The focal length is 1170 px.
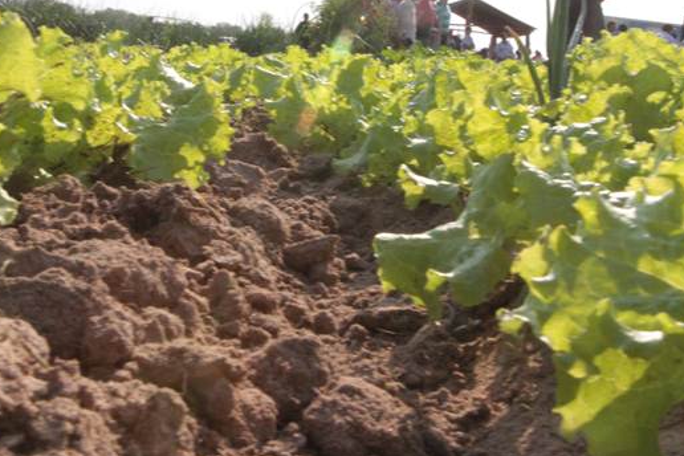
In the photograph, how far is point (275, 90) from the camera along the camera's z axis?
680 cm

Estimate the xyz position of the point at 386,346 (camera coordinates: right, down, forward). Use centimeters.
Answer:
(11, 31, 307)

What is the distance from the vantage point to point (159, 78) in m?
5.22

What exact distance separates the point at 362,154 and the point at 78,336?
292 cm

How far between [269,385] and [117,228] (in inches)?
30.0

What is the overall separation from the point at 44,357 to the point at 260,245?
5.05ft

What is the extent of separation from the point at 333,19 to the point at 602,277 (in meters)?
19.3

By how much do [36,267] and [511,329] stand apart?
39.1 inches

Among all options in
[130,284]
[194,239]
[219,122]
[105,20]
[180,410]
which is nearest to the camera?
[180,410]

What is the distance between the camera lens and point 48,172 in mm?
3485

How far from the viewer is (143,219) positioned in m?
3.30

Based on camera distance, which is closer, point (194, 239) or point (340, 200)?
point (194, 239)

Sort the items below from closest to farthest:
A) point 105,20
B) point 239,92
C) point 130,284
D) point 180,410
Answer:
point 180,410, point 130,284, point 239,92, point 105,20

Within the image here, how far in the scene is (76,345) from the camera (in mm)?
2140

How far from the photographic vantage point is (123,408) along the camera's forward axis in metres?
2.00

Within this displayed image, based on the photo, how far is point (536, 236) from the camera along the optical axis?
281 centimetres

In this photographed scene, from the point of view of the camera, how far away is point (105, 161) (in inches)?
154

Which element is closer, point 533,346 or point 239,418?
point 239,418

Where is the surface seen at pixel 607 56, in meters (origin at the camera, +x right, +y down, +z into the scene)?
(1.48, -0.96, 6.52)

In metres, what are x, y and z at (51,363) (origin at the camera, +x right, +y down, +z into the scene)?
(-0.52, 0.24, 2.06)

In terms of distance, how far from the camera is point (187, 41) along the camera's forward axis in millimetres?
23532

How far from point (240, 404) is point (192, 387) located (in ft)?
0.39

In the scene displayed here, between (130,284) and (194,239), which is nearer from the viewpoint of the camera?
(130,284)
